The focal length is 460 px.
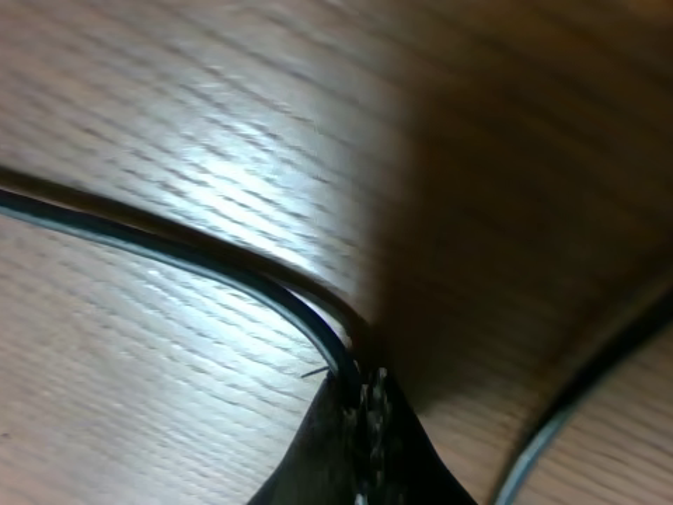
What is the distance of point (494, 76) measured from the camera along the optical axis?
0.207 ft

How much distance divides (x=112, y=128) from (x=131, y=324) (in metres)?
0.04

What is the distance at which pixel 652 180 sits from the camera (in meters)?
0.07

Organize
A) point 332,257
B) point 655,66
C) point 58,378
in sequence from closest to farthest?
1. point 655,66
2. point 332,257
3. point 58,378

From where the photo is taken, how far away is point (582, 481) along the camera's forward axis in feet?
0.31

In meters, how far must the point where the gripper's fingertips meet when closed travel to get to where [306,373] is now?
0.01

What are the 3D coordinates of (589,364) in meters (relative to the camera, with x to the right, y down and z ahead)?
(0.047, 0.021, 0.082)

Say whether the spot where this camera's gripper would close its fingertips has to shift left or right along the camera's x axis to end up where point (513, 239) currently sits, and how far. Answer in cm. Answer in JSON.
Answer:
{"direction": "right", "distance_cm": 2.5}

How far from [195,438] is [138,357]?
0.084ft

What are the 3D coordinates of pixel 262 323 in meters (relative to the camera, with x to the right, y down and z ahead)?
(-0.014, 0.014, 0.090)

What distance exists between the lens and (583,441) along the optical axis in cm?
9.1

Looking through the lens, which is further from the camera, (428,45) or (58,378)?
(58,378)

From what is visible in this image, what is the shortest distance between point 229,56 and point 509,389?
0.08m

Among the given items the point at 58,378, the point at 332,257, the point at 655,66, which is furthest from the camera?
the point at 58,378

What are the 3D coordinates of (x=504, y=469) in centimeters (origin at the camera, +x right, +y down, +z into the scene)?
(3.7, 4.7, 9.8)

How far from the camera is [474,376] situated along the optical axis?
88 millimetres

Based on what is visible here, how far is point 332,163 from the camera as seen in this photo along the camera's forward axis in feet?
0.24

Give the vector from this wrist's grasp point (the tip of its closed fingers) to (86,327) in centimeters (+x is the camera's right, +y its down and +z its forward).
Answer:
(-5.7, -1.8, 0.4)

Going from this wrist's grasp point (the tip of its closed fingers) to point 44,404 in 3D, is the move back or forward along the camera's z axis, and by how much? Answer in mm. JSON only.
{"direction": "forward", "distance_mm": 19}

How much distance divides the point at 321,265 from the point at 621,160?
1.99 inches

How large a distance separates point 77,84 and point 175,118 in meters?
0.02

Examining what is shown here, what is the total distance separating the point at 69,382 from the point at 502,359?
0.319ft

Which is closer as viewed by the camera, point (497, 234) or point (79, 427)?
point (497, 234)

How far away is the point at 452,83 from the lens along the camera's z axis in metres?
0.07

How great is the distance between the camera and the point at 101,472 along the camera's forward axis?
0.12 metres

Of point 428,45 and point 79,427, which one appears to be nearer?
point 428,45

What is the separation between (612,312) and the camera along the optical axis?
0.251ft
